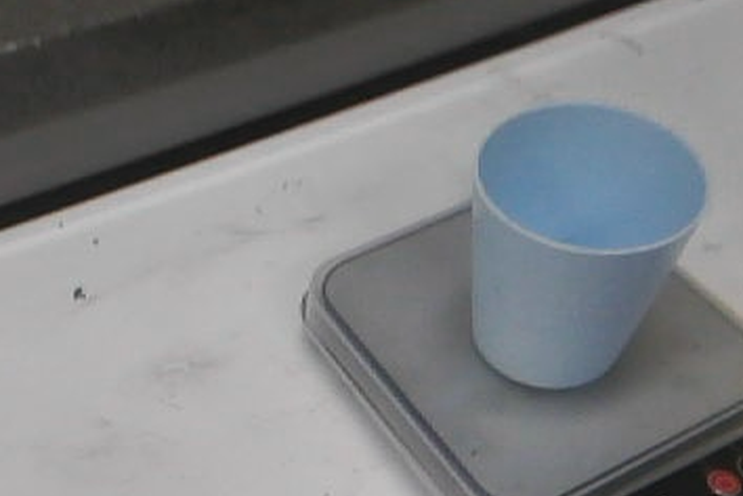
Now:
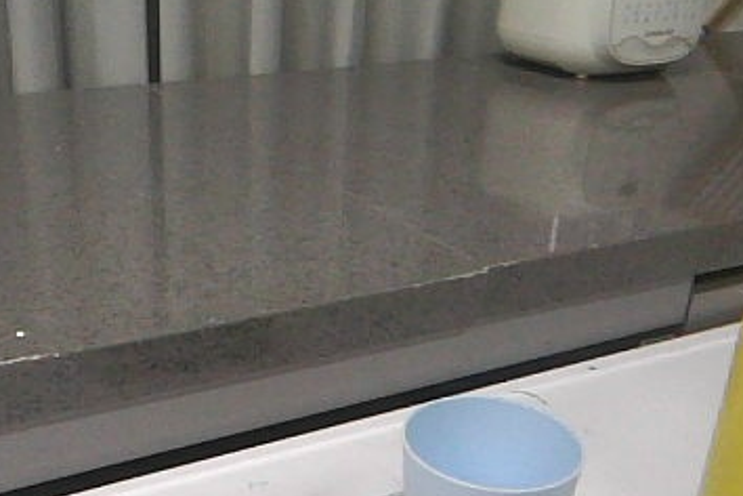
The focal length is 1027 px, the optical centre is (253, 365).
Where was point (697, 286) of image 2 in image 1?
out of view
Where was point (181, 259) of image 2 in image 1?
out of view
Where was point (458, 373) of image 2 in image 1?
[535, 14]
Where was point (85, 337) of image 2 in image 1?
[70, 15]
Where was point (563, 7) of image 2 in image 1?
out of view
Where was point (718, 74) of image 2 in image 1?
out of view
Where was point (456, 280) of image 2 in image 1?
out of view
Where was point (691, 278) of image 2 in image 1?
out of view
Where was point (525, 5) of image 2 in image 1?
out of view
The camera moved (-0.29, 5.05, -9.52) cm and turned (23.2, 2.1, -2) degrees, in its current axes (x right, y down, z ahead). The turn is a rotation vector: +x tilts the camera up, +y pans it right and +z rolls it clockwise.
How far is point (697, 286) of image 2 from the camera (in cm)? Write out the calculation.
Same point in image 1: out of view, so can't triangulate
Depth ≈ 81.9 cm
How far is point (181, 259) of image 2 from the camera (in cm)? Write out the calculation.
Same point in image 1: out of view, so can't triangulate
Depth ≈ 69.2 cm
